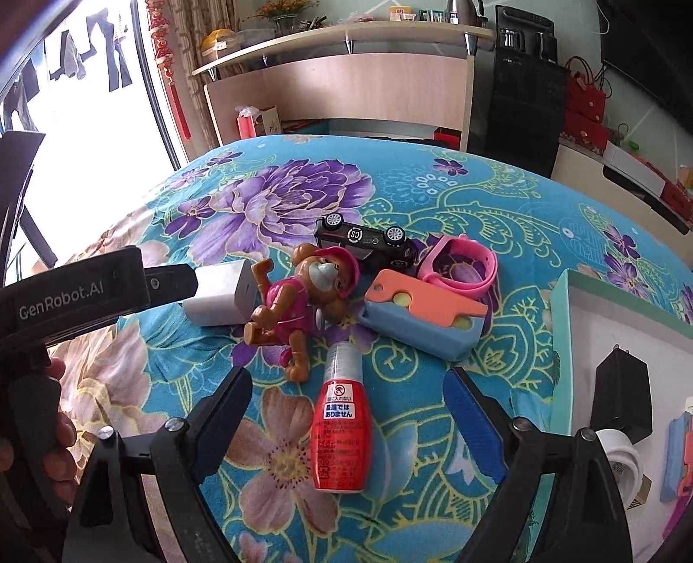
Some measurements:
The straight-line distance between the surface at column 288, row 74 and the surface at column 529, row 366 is 1.722 m.
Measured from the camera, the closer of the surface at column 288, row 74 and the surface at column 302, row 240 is the surface at column 302, row 240.
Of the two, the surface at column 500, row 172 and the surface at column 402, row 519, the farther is the surface at column 500, row 172.
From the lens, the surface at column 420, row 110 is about 1.051 m away.
